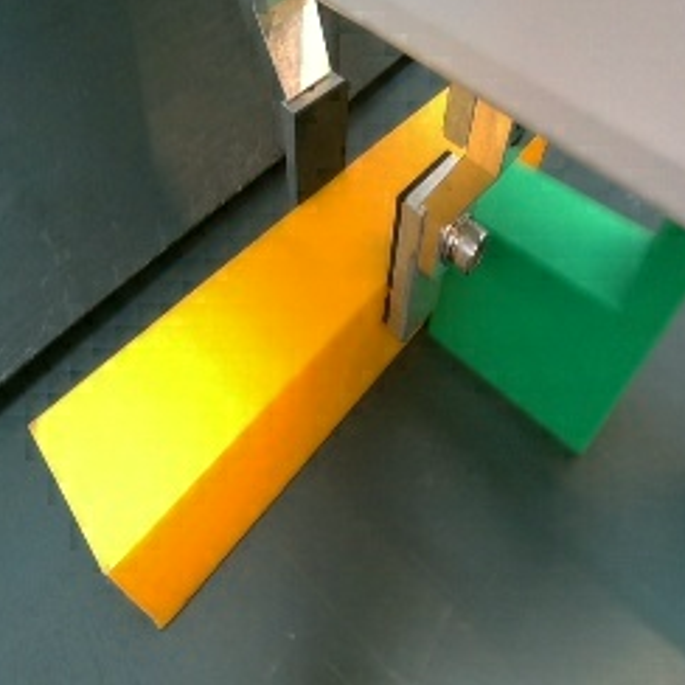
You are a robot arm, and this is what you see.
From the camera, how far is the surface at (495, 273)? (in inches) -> 5
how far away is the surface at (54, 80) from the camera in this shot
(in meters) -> 0.15
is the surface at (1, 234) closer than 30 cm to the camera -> yes
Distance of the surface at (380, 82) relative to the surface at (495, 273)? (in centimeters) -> 16
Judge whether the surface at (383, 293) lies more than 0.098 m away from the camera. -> yes
